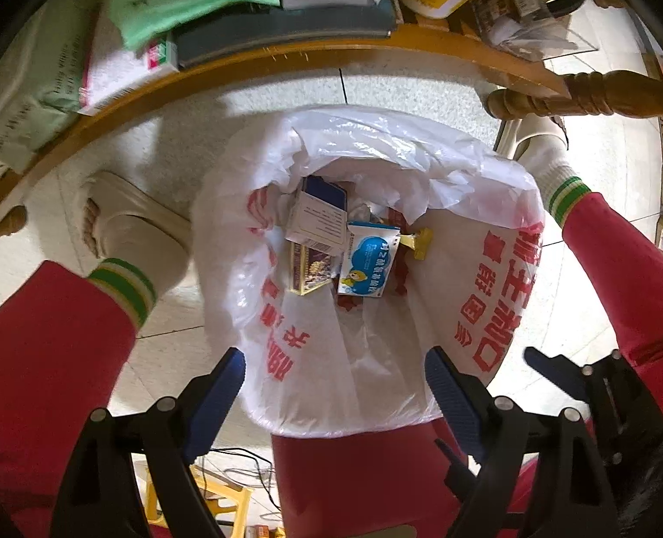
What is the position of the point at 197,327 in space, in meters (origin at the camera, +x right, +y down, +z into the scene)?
(-0.219, 0.095, 0.388)

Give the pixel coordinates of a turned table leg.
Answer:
(596, 96)

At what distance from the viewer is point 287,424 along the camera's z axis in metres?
0.186

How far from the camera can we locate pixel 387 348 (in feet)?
0.893

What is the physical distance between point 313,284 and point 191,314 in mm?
219

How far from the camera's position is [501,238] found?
192 millimetres

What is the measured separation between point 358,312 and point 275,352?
0.132 meters

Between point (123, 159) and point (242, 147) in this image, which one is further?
point (123, 159)

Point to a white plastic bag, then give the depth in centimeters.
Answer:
[466, 195], 18.6 centimeters

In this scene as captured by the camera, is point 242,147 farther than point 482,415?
Yes

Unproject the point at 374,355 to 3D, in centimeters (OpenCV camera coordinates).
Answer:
(4.4, 8.9, 26.2)

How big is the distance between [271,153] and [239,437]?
2.056ft

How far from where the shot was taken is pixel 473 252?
0.752 ft

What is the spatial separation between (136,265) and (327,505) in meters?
0.316

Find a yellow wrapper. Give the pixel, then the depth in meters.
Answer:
[419, 243], 0.304 meters

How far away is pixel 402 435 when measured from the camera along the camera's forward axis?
0.255 metres

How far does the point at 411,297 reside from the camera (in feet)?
1.072

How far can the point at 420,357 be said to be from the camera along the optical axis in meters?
0.256

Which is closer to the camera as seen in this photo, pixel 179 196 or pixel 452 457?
pixel 452 457

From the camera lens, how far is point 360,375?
0.238m
